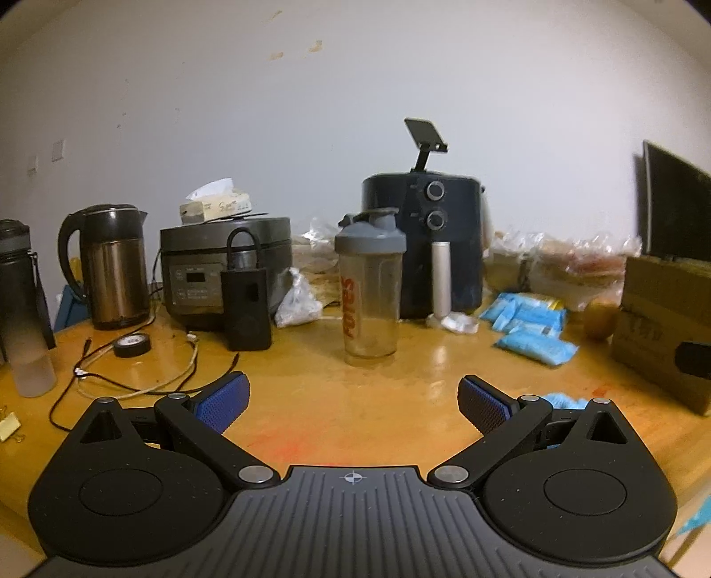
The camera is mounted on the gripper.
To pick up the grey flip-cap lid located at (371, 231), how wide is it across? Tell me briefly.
7.8 centimeters
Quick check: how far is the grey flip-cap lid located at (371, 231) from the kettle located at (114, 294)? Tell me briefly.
About 57.6 centimeters apart.
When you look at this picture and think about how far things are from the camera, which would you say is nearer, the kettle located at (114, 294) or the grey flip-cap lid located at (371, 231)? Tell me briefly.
Looks like the grey flip-cap lid.
